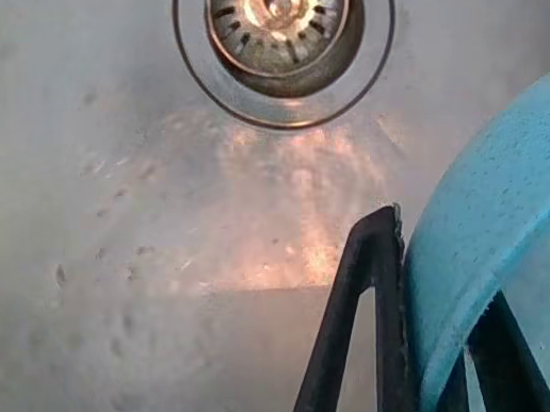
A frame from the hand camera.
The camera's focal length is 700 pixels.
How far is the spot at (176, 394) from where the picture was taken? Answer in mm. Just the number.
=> 400
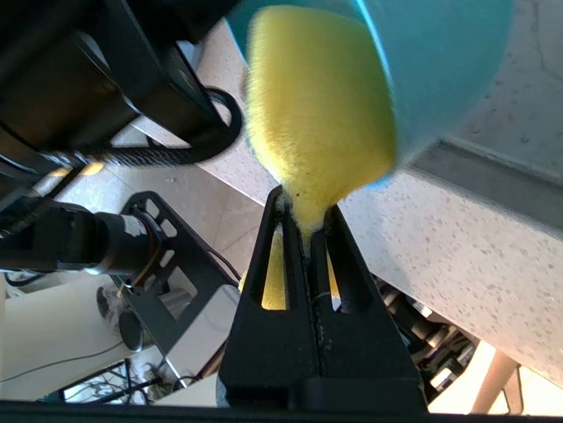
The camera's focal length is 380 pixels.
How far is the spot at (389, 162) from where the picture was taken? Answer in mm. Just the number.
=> 114
